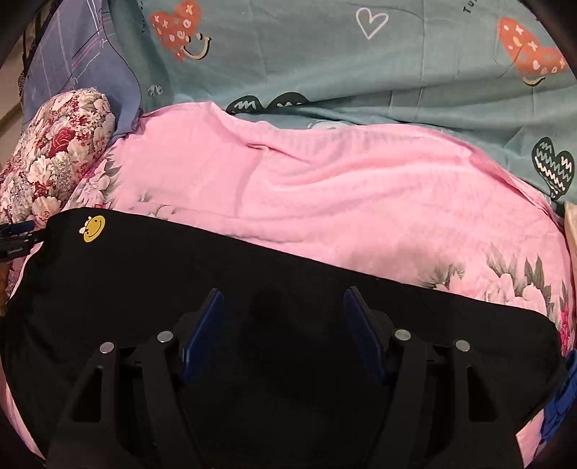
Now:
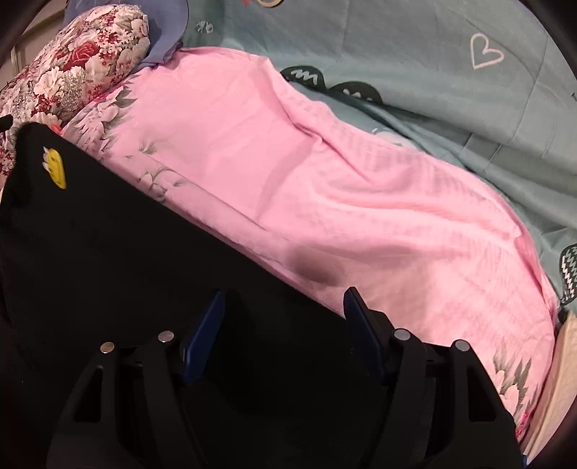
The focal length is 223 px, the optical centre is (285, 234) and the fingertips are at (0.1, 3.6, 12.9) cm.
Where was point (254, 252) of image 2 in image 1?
[237, 236]
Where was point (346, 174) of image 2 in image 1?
[293, 165]
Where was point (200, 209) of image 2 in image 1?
[194, 221]
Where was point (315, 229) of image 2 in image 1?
[277, 208]
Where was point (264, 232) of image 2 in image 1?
[241, 220]
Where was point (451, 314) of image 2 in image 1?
[418, 235]
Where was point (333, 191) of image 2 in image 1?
[285, 179]
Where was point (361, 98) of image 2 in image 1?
[292, 105]
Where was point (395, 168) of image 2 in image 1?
[330, 146]
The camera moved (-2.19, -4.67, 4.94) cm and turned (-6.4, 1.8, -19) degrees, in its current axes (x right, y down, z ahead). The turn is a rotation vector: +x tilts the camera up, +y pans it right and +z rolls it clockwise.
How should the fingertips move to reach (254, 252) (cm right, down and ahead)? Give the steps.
In image 1: (237, 236)
Lens distortion: small
Without the rotation = (237, 236) rotated by (6.4, -1.8, 19) degrees = (235, 194)
Parallax in y = 194 − 252 = -58 px
Pixels from centre = 194 − 234 = -40 px
Depth = (focal length × move down − pixels from centre × move ahead) ÷ parallax = (223 × (-4.67) − (-40) × 4.94) ÷ (-58) = (-1041.41 − (-197.6)) ÷ (-58) = -843.81 ÷ (-58) = 14.5 cm
Right of the camera = (x − centre x) × depth ÷ focal length = (254 − 285) × 14.5 ÷ 223 = -2.0 cm
Down from the camera = (y − centre y) × depth ÷ focal length = (252 − 234) × 14.5 ÷ 223 = 1.2 cm
Offset = (right, down, depth) − fingertips = (-2.0, 1.2, 14.5) − (0.1, 3.6, 12.9) = (-2.1, -2.4, 1.6) cm
Is that point where the fingertips would close? no
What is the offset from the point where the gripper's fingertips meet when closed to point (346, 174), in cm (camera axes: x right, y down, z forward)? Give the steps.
In image 1: (293, 165)
Lens distortion: small
Without the rotation = (293, 165) rotated by (6.4, -1.8, 19) degrees = (313, 143)
Parallax in x = 313 − 346 = -33 px
Pixels from centre = 313 − 285 = 28 px
Depth = (focal length × move right − pixels from centre × move ahead) ÷ parallax = (223 × (-2.19) − 28 × 4.94) ÷ (-33) = (-488.37 − 138.32) ÷ (-33) = -626.69 ÷ (-33) = 19.0 cm
Right of the camera ≈ 5.5 cm
Down from the camera ≈ -5.4 cm
Offset = (right, down, depth) − fingertips = (5.5, -5.4, 19.0) − (0.1, 3.6, 12.9) = (5.4, -9.0, 6.1) cm
Is that point where the fingertips would close? no
